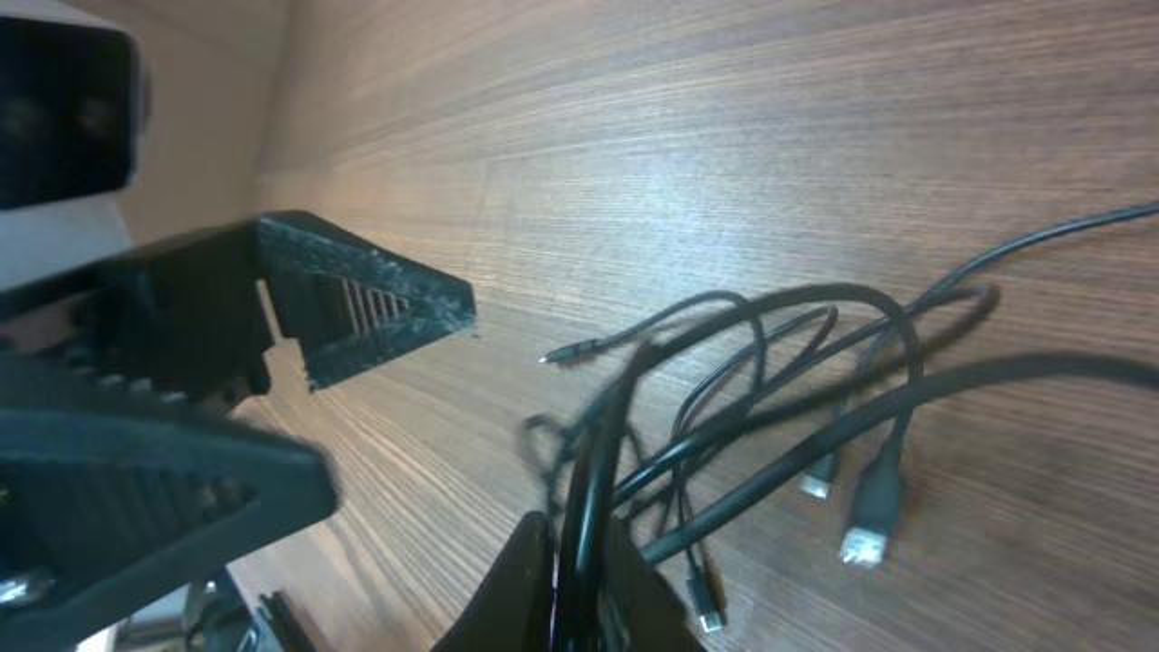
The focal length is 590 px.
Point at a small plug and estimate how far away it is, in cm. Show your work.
Pixel: (875, 513)
Edges: (861, 565), (892, 446)
Apparent size = √((892 - 861)² + (565 - 446)²) = 123 px
Actual size ≈ 4.7 cm
Depth = focal length × actual size / apparent size = 590 × 4.7 / 123 = 22.5 cm
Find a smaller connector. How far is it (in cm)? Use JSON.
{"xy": [565, 354], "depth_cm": 35.2}
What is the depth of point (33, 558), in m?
0.115
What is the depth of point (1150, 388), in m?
0.174
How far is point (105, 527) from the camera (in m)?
0.120
